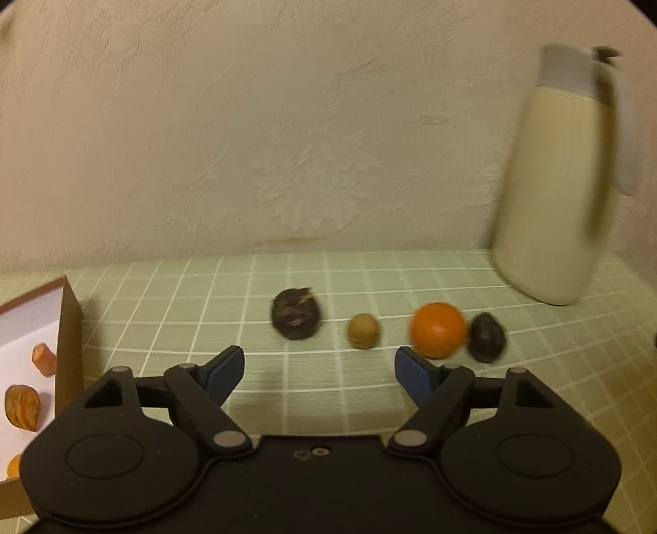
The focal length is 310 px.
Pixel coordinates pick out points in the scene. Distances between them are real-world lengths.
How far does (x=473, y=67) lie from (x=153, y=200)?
15.61 inches

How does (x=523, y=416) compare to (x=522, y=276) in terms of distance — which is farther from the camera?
(x=522, y=276)

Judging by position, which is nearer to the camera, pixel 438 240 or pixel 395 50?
pixel 395 50

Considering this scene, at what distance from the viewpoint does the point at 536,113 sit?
219mm

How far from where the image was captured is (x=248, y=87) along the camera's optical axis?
0.262 m

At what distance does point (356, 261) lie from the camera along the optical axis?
322mm

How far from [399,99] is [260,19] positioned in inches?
6.58

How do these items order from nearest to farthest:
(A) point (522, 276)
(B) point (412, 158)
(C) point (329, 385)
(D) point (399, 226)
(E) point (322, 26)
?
(C) point (329, 385) → (E) point (322, 26) → (A) point (522, 276) → (B) point (412, 158) → (D) point (399, 226)

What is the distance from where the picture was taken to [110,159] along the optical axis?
274 millimetres

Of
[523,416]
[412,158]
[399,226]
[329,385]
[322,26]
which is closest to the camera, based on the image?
[523,416]

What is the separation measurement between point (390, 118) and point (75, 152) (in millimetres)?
376

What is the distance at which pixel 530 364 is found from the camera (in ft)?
0.658

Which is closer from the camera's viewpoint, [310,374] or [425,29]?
[310,374]

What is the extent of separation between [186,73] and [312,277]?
0.826 ft

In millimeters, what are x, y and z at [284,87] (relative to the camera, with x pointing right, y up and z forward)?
(-43, 180, 267)

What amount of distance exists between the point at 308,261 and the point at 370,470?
0.276 metres

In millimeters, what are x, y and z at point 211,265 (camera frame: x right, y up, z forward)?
(-125, 3, 313)

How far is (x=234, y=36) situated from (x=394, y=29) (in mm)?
162

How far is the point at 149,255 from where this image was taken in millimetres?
343

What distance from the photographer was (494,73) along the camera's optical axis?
262 millimetres

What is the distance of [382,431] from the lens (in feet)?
0.535

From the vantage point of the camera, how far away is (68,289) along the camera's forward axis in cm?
21.3

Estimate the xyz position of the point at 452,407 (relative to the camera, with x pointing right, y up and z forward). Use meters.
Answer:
(0.034, -0.037, 0.071)
